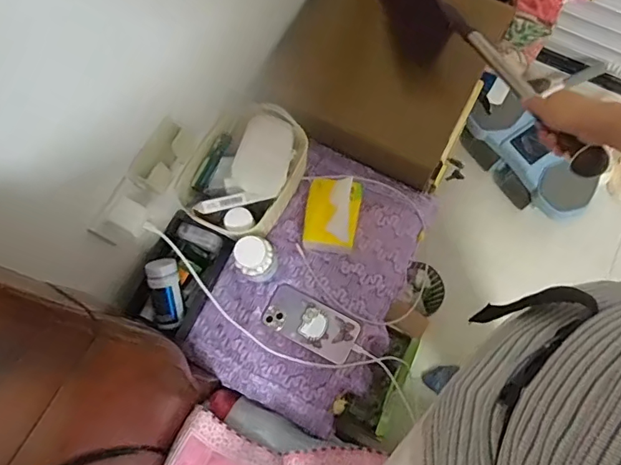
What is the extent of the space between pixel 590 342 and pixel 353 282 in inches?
21.77

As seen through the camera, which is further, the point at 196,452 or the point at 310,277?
the point at 310,277

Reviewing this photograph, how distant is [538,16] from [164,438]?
1066 mm

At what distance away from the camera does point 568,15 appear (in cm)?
127.6

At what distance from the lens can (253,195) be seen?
0.78 metres

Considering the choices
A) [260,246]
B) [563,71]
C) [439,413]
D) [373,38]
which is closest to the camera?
[439,413]

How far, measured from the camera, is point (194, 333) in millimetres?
848

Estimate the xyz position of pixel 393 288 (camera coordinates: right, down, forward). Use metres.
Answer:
(0.150, 0.100, 0.856)

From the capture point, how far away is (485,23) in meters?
0.98

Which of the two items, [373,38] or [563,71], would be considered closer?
[373,38]

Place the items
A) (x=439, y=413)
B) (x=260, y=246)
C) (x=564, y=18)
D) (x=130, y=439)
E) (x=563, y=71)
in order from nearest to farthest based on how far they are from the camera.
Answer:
(x=439, y=413) < (x=130, y=439) < (x=260, y=246) < (x=564, y=18) < (x=563, y=71)

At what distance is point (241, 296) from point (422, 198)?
38.3 centimetres

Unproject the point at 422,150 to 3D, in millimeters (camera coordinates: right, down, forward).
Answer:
(267, -197, 1121)

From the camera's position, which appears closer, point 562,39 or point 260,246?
point 260,246

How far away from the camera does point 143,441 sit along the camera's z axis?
69.1 cm

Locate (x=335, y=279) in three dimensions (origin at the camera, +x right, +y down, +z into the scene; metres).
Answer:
(0.045, 0.083, 0.853)

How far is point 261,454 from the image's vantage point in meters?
0.73

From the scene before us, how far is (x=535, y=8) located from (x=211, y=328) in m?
0.93

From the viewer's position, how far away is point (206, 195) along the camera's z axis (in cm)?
84.6

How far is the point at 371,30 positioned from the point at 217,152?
0.47 meters

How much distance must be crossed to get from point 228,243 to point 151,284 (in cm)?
14.3

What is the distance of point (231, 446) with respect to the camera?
0.72 m

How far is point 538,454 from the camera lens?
0.916ft
